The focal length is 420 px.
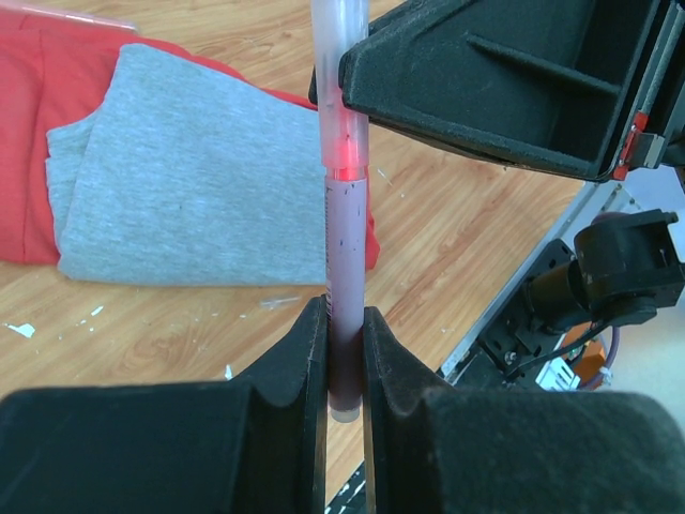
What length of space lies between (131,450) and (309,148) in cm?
35.9

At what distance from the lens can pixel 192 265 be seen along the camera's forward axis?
0.299 meters

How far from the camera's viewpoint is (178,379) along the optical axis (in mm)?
292

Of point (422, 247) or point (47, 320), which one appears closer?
point (47, 320)

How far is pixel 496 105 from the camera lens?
0.111 meters

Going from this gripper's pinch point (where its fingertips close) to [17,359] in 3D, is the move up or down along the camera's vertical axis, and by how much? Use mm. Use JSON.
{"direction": "down", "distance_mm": 43}

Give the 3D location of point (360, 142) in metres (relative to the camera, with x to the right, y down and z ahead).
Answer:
(0.003, -0.029, 0.102)

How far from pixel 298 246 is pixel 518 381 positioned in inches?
9.85

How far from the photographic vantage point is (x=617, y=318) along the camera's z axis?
349 millimetres

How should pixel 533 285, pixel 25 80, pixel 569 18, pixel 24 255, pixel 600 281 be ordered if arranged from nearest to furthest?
pixel 569 18, pixel 24 255, pixel 25 80, pixel 600 281, pixel 533 285

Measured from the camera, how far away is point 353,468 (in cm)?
31.7

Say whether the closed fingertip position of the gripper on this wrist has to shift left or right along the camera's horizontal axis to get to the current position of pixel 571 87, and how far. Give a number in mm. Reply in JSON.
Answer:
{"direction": "right", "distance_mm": 63}

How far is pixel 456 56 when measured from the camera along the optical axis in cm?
10.0

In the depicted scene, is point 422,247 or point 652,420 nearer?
point 652,420

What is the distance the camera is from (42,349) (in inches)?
10.50

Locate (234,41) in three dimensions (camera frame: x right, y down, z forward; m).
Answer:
(-0.119, -0.229, 0.432)

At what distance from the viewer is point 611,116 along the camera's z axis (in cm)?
11.4

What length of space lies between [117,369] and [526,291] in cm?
38.1

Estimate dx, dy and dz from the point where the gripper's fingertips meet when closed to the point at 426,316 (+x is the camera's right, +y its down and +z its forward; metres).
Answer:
(0.074, 0.034, 0.248)

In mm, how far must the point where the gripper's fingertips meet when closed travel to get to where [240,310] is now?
199

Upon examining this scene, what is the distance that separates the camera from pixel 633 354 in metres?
0.494

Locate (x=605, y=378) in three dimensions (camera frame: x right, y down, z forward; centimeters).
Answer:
(28.3, 13.0, 45.7)

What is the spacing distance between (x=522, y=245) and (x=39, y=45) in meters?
0.495

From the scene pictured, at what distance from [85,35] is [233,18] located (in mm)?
157

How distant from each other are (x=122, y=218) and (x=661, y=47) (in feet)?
0.970

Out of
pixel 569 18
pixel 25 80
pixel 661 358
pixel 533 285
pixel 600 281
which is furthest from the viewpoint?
pixel 661 358
